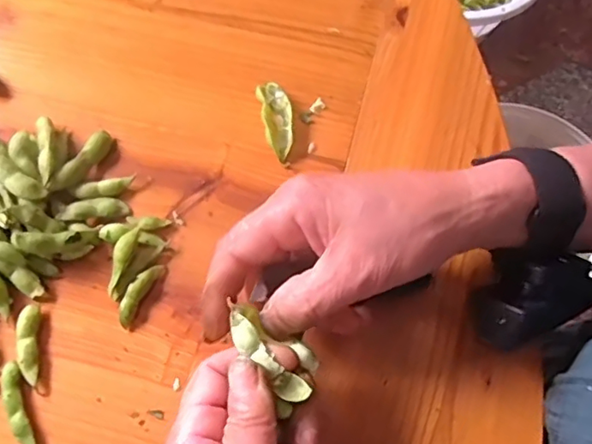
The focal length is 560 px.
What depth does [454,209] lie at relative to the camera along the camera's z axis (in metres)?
0.258

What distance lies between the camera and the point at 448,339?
0.319 meters

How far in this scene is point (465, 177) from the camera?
271 mm

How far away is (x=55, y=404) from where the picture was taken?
0.963 ft

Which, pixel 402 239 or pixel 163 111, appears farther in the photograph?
pixel 163 111

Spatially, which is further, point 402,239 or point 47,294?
point 47,294

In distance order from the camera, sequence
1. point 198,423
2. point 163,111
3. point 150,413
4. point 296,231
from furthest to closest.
point 163,111
point 150,413
point 296,231
point 198,423

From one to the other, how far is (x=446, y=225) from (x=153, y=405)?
178 mm

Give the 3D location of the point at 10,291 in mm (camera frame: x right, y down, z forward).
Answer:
(-161, 39, 310)

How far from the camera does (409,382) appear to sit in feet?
1.020

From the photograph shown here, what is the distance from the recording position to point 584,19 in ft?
4.657

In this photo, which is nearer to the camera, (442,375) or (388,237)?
(388,237)

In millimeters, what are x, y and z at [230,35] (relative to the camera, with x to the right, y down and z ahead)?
(-45, -127, 384)

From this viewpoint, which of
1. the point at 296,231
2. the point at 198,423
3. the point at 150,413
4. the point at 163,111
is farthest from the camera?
the point at 163,111

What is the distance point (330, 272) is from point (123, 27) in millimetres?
242

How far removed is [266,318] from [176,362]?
0.229ft

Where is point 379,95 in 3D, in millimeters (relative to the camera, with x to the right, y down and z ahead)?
(54, -83, 373)

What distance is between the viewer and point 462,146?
1.202ft

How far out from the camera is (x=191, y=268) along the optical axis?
323 mm

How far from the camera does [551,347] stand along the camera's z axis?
344 mm

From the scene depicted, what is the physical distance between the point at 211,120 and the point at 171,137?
0.090ft

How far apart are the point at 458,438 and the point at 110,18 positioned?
0.344m

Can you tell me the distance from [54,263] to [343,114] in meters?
0.200
